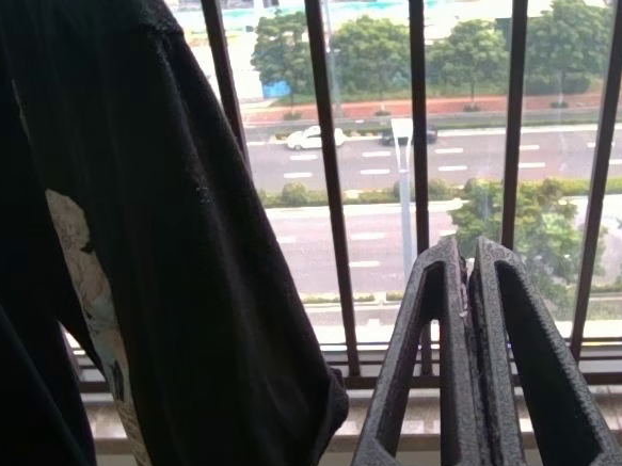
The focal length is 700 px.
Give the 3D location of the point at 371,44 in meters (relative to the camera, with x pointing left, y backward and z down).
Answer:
(-0.079, -0.891, -0.236)

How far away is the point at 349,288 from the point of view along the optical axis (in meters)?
1.10

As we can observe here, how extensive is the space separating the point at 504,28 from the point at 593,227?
323 mm

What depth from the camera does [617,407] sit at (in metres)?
1.10

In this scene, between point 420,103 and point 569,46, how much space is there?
0.20 metres

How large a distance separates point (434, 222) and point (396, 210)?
0.06 metres

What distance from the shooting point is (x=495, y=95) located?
2.983 ft

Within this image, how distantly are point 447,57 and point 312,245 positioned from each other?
0.36m

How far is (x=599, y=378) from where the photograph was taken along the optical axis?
110.7 centimetres

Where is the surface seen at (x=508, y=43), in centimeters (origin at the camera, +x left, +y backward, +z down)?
(-24.7, -86.6, -23.8)

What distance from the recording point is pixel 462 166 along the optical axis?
97.9cm

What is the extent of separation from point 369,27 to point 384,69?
58 millimetres

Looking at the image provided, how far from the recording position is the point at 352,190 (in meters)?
1.02

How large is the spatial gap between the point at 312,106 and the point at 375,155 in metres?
0.11

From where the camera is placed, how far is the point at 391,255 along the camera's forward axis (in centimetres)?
109.1

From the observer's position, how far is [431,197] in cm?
101.3

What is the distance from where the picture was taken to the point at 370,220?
1052 millimetres

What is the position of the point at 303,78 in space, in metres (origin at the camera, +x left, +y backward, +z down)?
(0.007, -0.931, -0.200)
